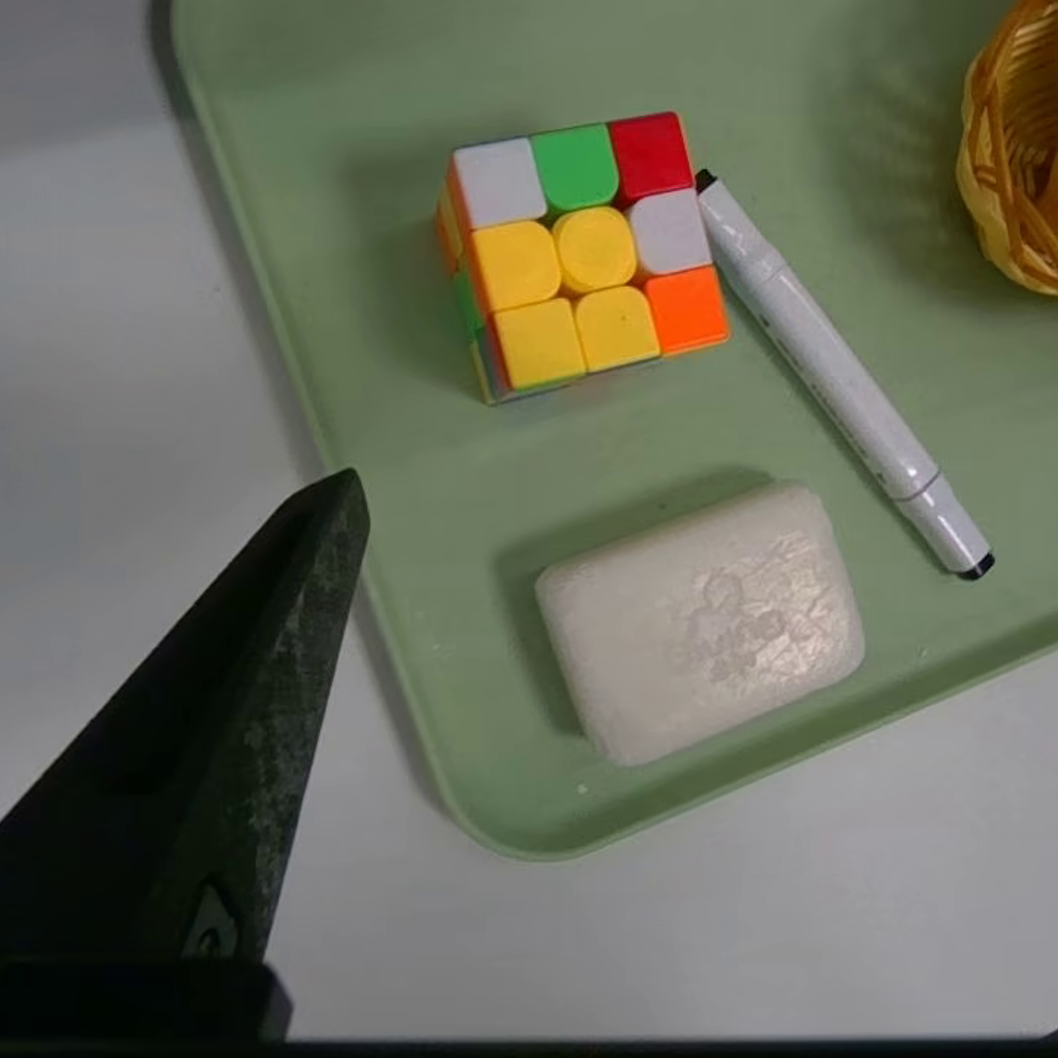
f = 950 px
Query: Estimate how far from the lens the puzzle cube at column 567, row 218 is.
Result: Approximately 0.219 m.
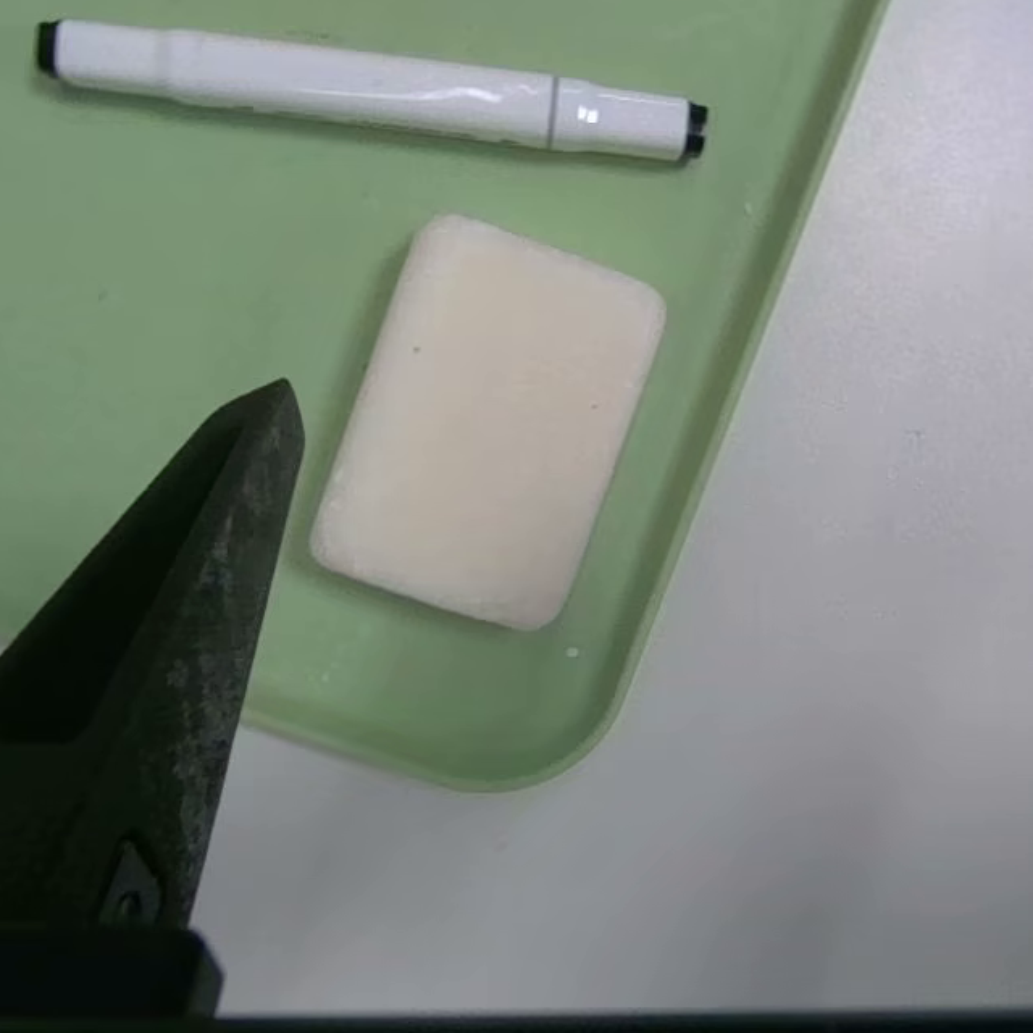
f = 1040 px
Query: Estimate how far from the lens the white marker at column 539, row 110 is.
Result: Approximately 0.241 m.
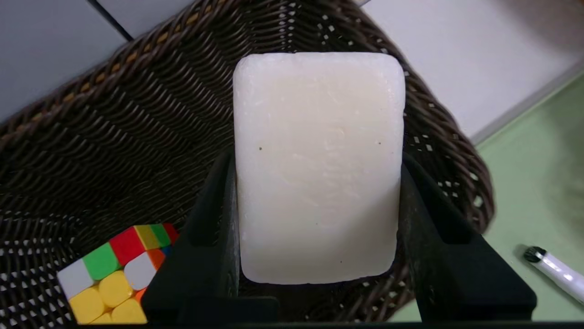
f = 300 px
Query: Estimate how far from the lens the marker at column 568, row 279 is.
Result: Approximately 0.215 m.
